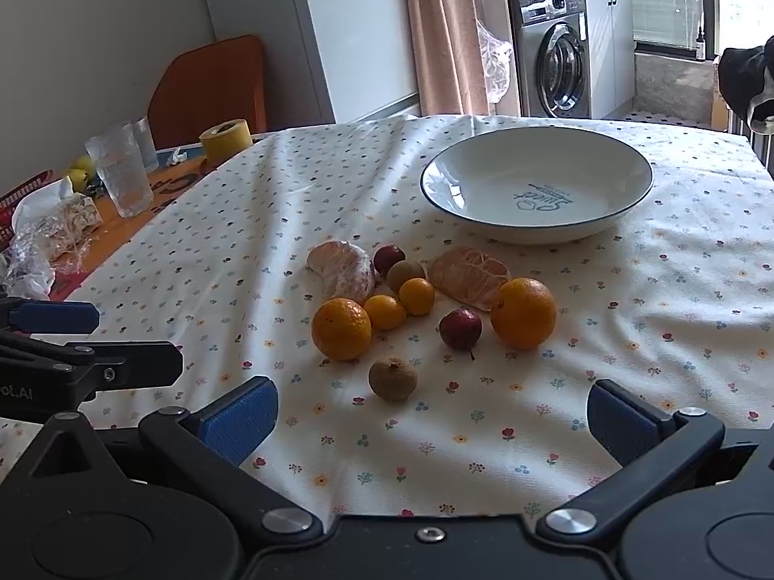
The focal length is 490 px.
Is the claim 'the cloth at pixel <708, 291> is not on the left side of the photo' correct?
yes
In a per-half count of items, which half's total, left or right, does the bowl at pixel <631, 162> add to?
right
